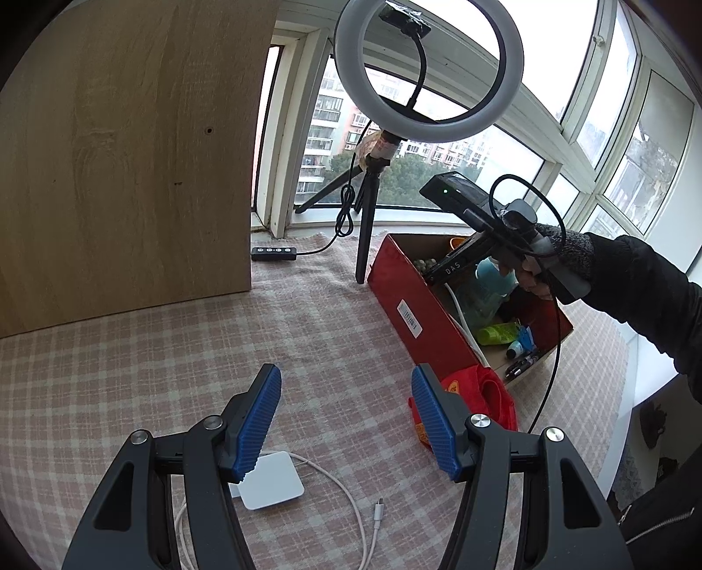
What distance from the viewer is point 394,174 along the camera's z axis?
0.51 metres

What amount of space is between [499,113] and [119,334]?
548 millimetres

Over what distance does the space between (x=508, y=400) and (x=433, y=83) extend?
1.511 feet

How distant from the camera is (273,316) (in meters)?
0.32

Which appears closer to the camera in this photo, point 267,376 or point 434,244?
point 267,376

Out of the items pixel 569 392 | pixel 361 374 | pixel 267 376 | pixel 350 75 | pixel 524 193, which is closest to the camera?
pixel 267 376

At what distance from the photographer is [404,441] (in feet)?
0.83

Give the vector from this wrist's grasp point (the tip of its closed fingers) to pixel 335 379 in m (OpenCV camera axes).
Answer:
(-0.014, 0.052, 0.153)

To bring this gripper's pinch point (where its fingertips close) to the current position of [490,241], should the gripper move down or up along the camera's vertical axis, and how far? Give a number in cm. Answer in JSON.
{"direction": "up", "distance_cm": 9.1}

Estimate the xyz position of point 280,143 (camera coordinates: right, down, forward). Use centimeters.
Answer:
(-9.2, -21.0, 31.8)

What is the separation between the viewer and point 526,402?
1.071 ft

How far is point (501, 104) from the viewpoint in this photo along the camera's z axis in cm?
24.3

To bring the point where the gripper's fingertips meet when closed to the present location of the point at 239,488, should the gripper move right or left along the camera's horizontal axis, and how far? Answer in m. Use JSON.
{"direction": "left", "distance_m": 0.086}

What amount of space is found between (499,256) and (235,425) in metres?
0.27

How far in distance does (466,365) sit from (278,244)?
31.3 centimetres

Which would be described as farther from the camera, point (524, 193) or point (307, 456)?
point (524, 193)

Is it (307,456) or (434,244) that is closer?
(307,456)

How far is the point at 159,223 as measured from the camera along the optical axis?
8.84 inches

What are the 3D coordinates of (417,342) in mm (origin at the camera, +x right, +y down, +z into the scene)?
(82, 53, 316)

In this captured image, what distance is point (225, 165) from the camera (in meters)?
0.23

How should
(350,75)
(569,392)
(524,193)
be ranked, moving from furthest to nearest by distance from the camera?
(524,193) > (569,392) > (350,75)

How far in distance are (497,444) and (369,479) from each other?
7.98 inches

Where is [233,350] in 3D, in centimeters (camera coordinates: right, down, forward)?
(-12.4, 5.7, 27.0)

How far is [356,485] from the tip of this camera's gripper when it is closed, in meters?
0.16

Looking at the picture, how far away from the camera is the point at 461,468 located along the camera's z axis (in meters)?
0.06

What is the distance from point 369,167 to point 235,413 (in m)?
0.32

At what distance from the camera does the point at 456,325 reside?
0.28 meters
